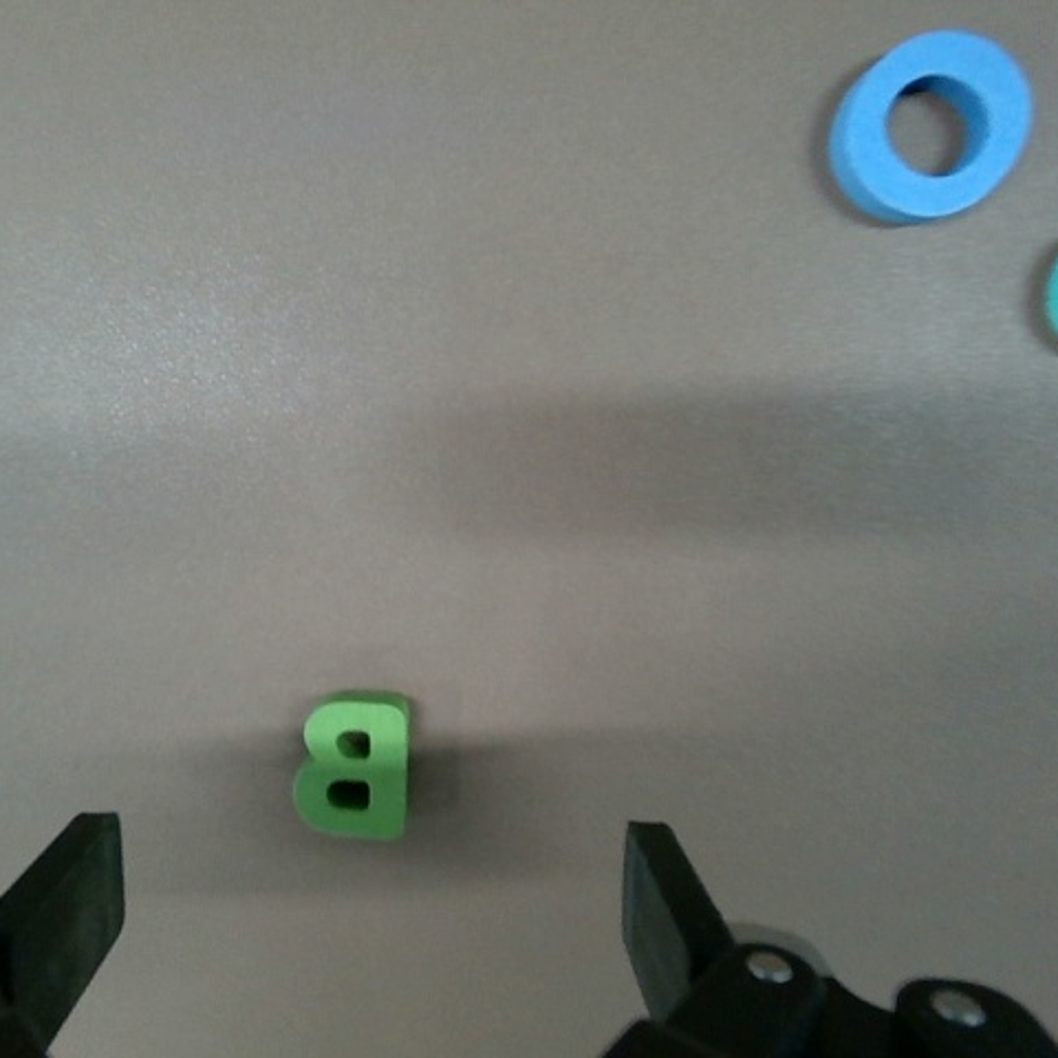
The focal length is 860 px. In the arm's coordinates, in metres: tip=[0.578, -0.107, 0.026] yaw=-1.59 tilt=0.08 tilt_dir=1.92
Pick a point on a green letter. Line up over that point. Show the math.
Green letter: at (349, 787)
Going straight down, the gripper lands at: (388, 810)
Gap right in the image ≈ -0.010 m
Gap up in the image ≈ 0.003 m
Image right, in the arm's axes = (cos(yaw), sin(yaw)) = (cos(-1.59), sin(-1.59)) = (-0.019, -1.000)
Image up, in the arm's axes = (-sin(yaw), cos(yaw)) = (1.000, -0.019)
Move = gap right · image right + gap up · image up = -0.010 · (-0.019, -1.000) + 0.003 · (1.000, -0.019) = (0.003, 0.010) m
Goal = tip + move = (0.578, -0.107) + (0.003, 0.010) = (0.581, -0.097) m
Length of the move = √(0.003² + 0.010²) = 0.010 m
Lined up already (within 0.02 m)? 0.010 < 0.02, so yes
